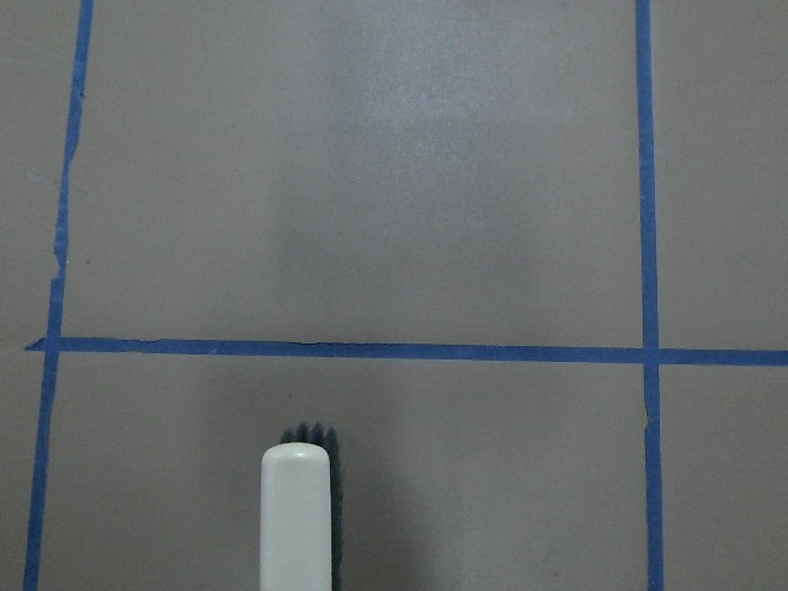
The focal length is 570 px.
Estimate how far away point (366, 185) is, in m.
0.391
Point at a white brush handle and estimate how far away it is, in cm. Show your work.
Position in the image: (293, 479)
Endpoints: (261, 517), (330, 517)
Apparent size = 330 - 261 = 69 px
True size: about 3.8 cm
Distance = focal length * true size / apparent size = 570 * 3.8 / 69 = 31.4 cm
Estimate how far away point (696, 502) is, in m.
0.359
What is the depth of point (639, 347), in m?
0.371
